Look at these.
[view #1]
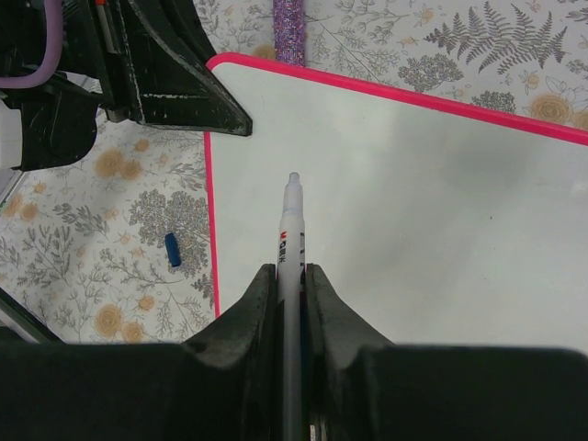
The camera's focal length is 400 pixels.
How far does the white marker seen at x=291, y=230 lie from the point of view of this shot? 15 centimetres
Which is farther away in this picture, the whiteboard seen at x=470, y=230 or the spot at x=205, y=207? the spot at x=205, y=207
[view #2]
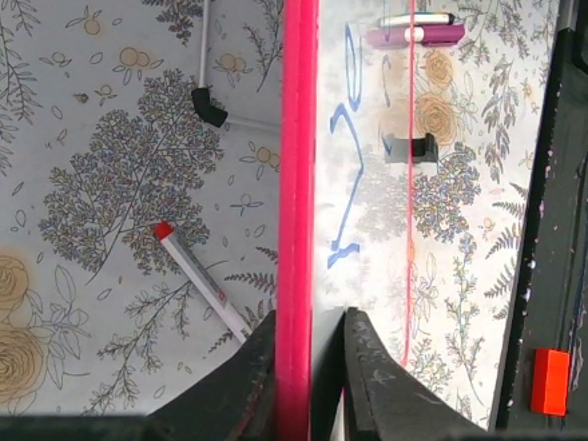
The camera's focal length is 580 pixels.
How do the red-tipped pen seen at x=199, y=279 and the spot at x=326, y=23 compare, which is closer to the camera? the spot at x=326, y=23
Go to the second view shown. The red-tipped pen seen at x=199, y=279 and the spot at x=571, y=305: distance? 33 centimetres
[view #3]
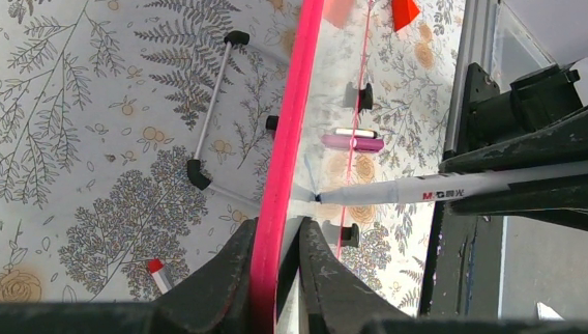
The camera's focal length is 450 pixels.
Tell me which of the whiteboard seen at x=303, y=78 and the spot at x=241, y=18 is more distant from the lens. the spot at x=241, y=18
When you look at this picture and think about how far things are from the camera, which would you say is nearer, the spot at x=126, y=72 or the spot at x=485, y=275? the spot at x=126, y=72
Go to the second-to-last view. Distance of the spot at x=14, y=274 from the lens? 30 centimetres
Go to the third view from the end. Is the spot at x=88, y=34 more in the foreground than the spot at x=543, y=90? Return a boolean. true
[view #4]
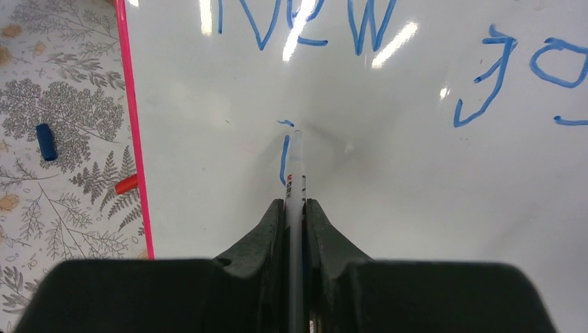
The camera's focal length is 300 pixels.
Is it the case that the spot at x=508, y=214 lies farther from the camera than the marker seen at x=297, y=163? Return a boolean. true
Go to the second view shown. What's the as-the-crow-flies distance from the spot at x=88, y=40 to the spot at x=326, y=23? 25 centimetres
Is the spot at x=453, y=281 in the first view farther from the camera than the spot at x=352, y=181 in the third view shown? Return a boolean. false
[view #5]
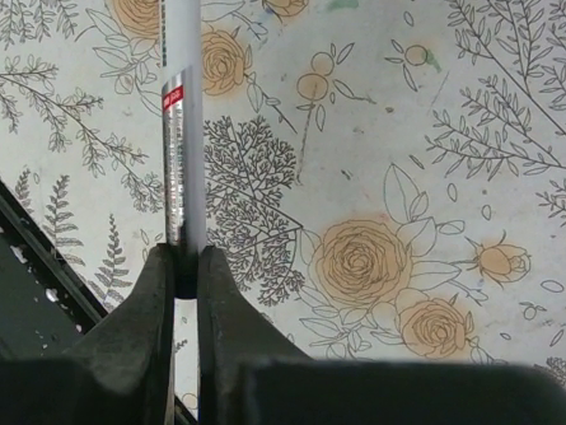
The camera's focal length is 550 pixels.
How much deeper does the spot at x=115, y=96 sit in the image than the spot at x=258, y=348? 16 centimetres
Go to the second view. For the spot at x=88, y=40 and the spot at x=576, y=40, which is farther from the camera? the spot at x=576, y=40
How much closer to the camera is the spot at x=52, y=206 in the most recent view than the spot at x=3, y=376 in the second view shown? 4 centimetres
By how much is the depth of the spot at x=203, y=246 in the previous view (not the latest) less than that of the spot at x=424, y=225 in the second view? 16 centimetres
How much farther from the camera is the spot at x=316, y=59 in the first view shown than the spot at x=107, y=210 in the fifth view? 28 centimetres
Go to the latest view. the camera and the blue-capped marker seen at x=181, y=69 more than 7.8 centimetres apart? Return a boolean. true
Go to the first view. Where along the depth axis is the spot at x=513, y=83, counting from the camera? 46 centimetres
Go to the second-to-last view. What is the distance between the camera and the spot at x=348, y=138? 19 centimetres
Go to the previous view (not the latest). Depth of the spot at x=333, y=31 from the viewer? 16 centimetres
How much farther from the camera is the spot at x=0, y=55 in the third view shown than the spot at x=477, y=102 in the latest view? 6 centimetres
